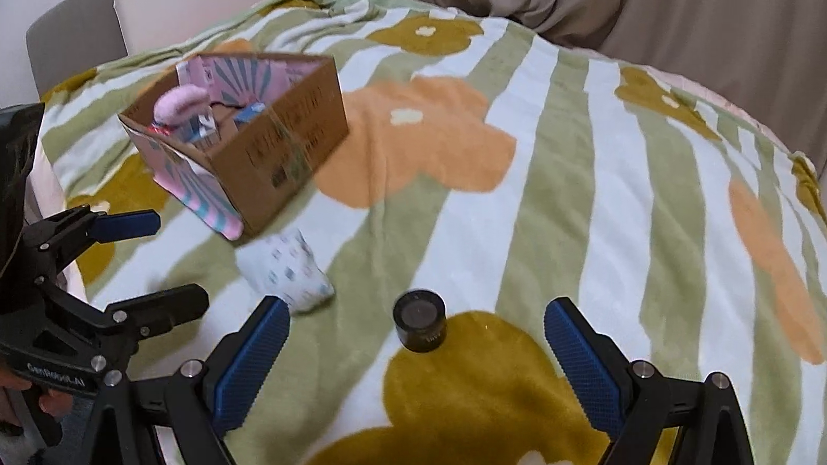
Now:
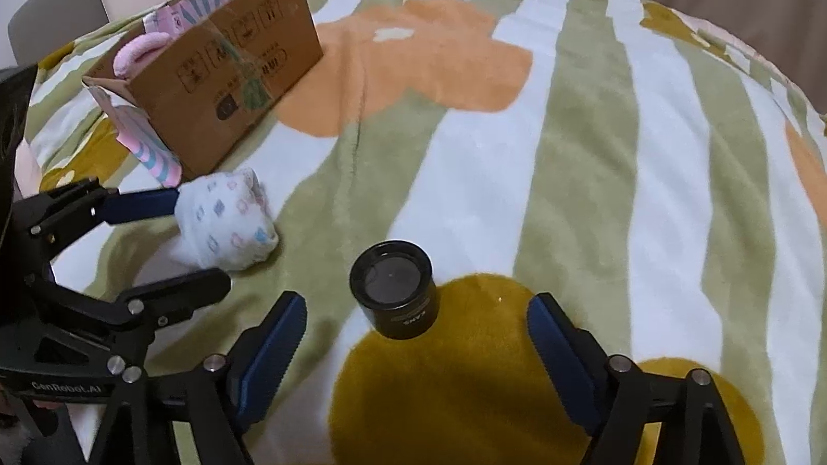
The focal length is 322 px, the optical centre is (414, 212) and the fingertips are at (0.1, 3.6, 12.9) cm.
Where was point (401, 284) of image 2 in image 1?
[425, 316]
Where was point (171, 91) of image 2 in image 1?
[241, 166]
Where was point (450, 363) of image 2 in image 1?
[456, 366]
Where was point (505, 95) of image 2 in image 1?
[494, 178]
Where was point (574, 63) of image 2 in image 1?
[549, 148]
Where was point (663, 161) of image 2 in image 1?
[612, 227]
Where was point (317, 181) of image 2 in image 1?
[357, 243]
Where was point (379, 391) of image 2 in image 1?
[413, 385]
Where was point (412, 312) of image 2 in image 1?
[432, 334]
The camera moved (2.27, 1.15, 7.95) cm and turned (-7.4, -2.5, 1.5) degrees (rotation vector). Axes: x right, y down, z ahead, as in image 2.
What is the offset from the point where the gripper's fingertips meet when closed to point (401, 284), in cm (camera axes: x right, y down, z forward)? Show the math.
Same point in image 1: (425, 316)
Lens distortion: small
With the camera's turn undone = (425, 316) rotated by (7.4, 2.5, -1.5) degrees = (441, 271)
Disparity in x = 441 - 401 = 40 px
Pixels from centre = 441 - 414 = 27 px
Depth = (focal length * move right - pixels from centre * move ahead) / disparity = (322 * 2.27 - 27 * 7.95) / 40 = (730.94 - 214.65) / 40 = 516.29 / 40 = 12.9 cm
Right of the camera = (x - centre x) * depth / focal length = (401 - 414) * 12.9 / 322 = -0.5 cm
Down from the camera = (y - centre y) * depth / focal length = (284 - 212) * 12.9 / 322 = 2.9 cm
Offset = (right, down, depth) - fingertips = (-0.5, 2.9, 12.9) - (0.1, 3.6, 12.9) = (-0.6, -0.7, 0.0) cm
Is that point where the fingertips would close? yes
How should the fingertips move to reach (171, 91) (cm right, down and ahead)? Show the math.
Same point in image 1: (241, 166)
Lens distortion: too large to triangulate
Depth by eye ≈ 14.7 cm
Right of the camera ≈ -15.2 cm
Down from the camera ≈ -7.6 cm
Offset = (right, down, depth) - fingertips = (-15.2, -7.6, 14.7) - (0.1, 3.6, 12.9) = (-15.3, -11.2, 1.8) cm
Is that point where the fingertips would close? no
